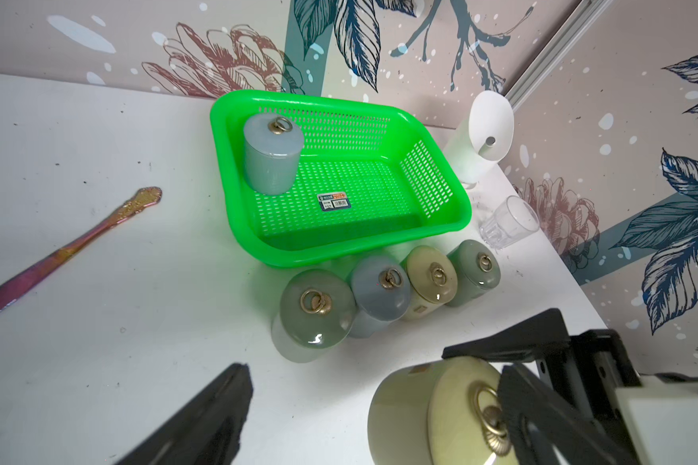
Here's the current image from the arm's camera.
Question: The grey tea canister at [274, 138], relative to the gripper: left side or right side? Use a full sentence.
Answer: Measured against the claw, the grey tea canister at [274, 138] lies left.

Question: Distance the end effector must still advance to draw even with the olive tea canister at [314, 320]? Roughly is fine. Use a full sentence.
Answer: The forward distance from the fingertips along the tool axis to the olive tea canister at [314, 320] is 13 cm.

Question: Would a 49 cm advance of the TCP along its approach vector fall short of the grey tea canister at [274, 138]?
Answer: No

Question: teleop check: sideways distance from claw to the olive tea canister at [314, 320]? Roughly is fine. Use a full sentence.
Answer: Laterally, the olive tea canister at [314, 320] lies away from the gripper tips by 6 cm left.

